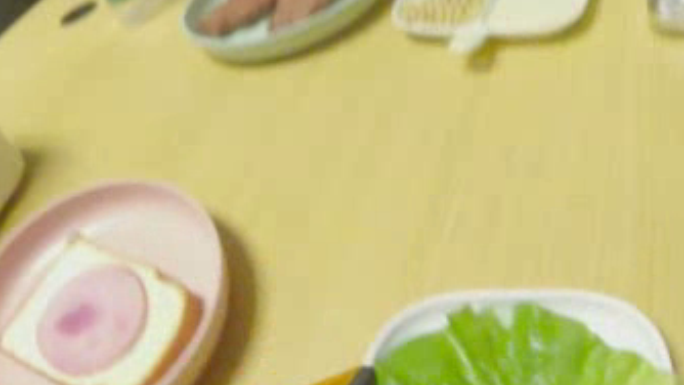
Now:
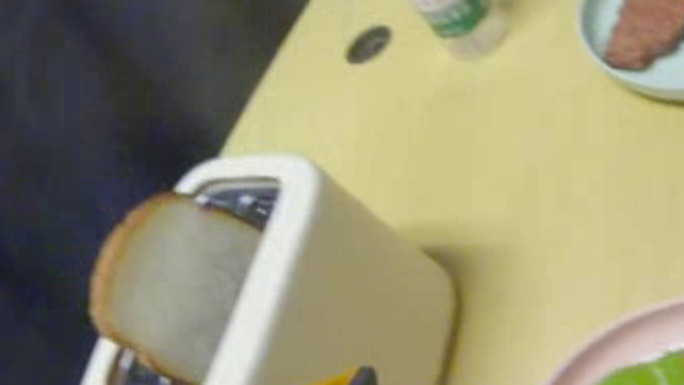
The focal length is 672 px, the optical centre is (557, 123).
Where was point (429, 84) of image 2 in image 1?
[96, 43]
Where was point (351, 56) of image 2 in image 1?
[63, 21]
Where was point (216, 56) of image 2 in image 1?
out of view
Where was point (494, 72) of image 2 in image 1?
[139, 37]
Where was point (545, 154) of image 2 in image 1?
[125, 96]
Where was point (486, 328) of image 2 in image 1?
[26, 211]
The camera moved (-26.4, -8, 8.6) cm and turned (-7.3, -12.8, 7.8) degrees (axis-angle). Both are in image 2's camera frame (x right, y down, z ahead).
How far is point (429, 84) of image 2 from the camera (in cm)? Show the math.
Match in image 1: (96, 43)
Lens distortion: too large to triangulate
Estimated depth ≈ 61.0 cm
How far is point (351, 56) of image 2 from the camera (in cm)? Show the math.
Match in image 1: (63, 21)
Lens distortion: too large to triangulate
Estimated depth ≈ 69.1 cm
